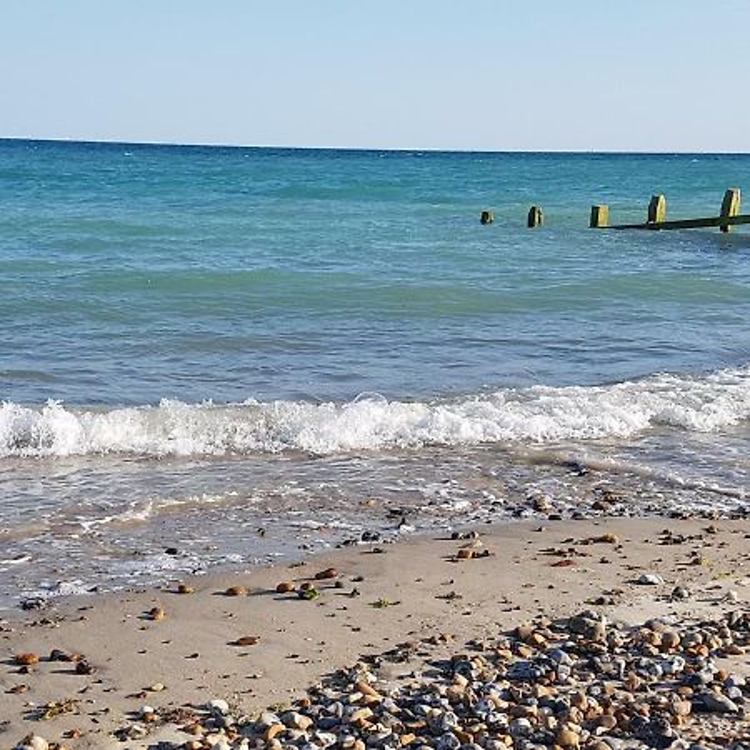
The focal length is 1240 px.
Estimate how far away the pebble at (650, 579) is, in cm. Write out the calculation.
Edges: (637, 580), (662, 581)
Real span ≈ 14.0 cm
Span in pixels = √((662 - 637)² + (581 - 580)²) = 25 px
Distance = focal length · real span / span in pixels = 1240 · 14.0 / 25 = 694.4 cm
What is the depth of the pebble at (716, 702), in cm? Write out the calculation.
Edges: (700, 698), (738, 708)
Real span ≈ 16.6 cm
Span in pixels = √((738 - 700)² + (708 - 698)²) = 39 px
Distance = focal length · real span / span in pixels = 1240 · 16.6 / 39 = 527.8 cm
